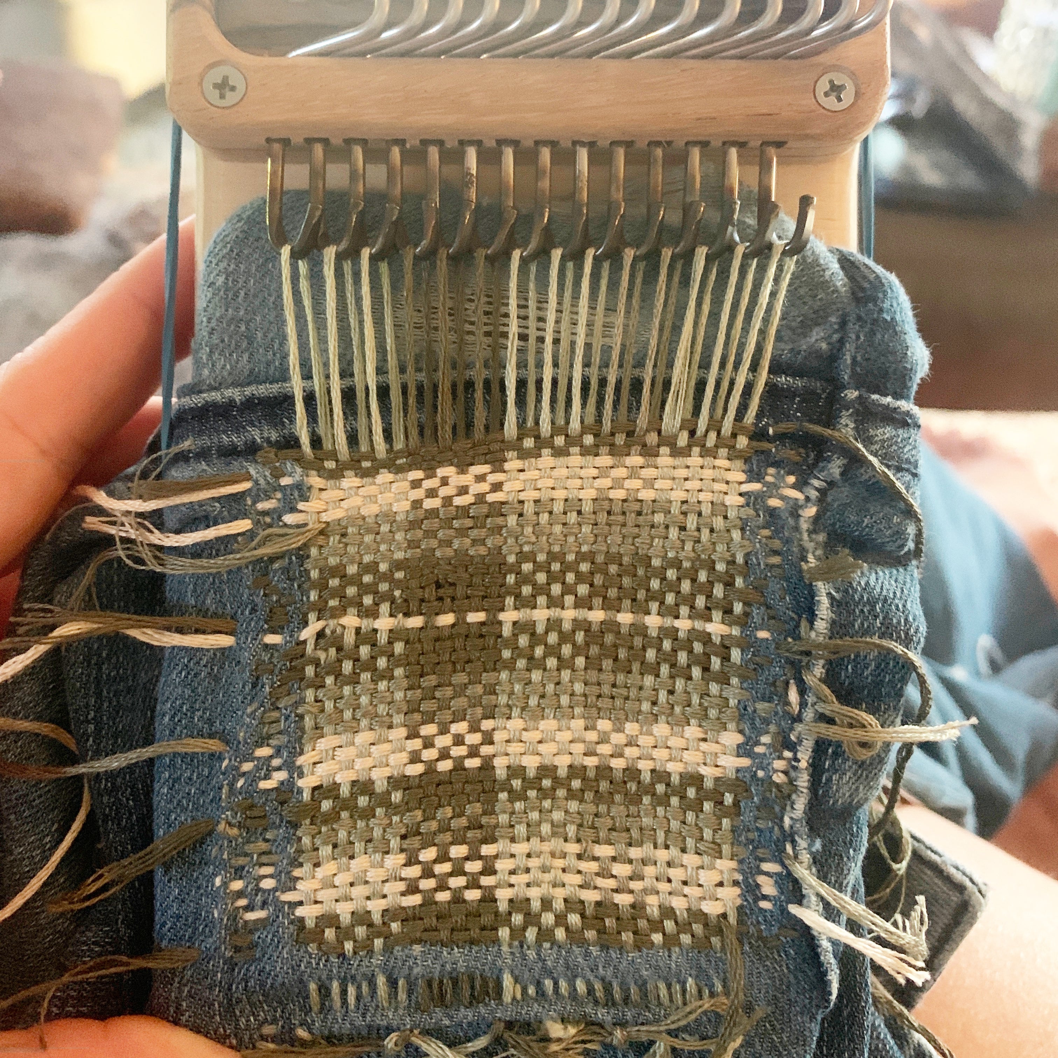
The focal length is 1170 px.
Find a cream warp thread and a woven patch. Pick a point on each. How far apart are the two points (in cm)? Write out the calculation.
Cream warp thread: at (334, 352), depth ≈ 13.6 cm
Woven patch: at (522, 698), depth ≈ 14.1 cm
Difference across the image ≈ 4.6 cm
Depth difference = 14.1 − 13.6 = 0.5 cm
Distance = √(difference across the image² + depth difference²) = √(4.6² + 0.5²) = 4.6 cm
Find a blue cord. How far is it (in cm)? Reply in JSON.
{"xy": [170, 280], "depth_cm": 15.0}
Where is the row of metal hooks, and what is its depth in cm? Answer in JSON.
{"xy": [542, 211], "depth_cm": 13.4}
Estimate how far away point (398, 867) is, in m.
0.139
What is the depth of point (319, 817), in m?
0.139
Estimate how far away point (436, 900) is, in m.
0.140
